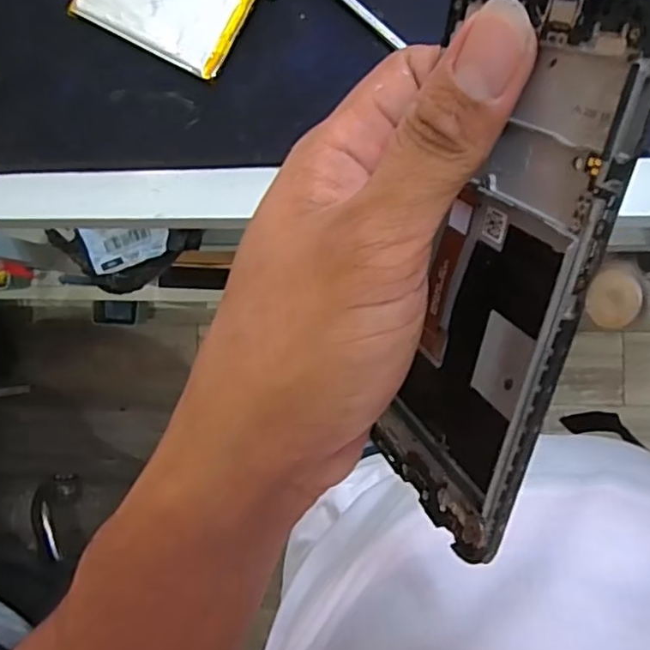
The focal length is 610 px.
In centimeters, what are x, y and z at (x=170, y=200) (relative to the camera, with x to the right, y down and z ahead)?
(-7.2, -5.8, 28.4)

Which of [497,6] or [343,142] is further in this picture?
[343,142]

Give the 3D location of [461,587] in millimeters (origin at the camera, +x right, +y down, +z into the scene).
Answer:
(49, 94, 223)

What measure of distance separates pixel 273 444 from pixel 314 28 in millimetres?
207

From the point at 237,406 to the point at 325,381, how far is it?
24 mm

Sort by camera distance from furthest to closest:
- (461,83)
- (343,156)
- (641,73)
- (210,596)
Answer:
(210,596)
(343,156)
(461,83)
(641,73)

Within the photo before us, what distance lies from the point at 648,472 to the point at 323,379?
0.771 ft

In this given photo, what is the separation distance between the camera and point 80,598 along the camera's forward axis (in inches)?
7.70

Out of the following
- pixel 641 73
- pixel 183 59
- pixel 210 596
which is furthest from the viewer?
pixel 183 59

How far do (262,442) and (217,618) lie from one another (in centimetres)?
8.4

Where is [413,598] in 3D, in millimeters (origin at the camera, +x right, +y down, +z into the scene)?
(32, 99, 226)

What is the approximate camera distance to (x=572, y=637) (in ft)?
0.641

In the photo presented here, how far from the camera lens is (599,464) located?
30.9 centimetres

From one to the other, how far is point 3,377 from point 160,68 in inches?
50.58

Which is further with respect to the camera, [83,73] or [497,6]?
[83,73]

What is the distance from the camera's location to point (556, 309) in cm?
14.1

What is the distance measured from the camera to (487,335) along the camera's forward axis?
16.8 cm

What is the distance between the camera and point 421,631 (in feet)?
0.675

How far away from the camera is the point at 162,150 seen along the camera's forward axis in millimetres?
286

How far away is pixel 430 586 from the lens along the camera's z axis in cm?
23.0

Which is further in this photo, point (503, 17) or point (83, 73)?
point (83, 73)

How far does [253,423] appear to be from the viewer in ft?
0.508

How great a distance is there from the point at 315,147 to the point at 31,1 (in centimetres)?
21.8
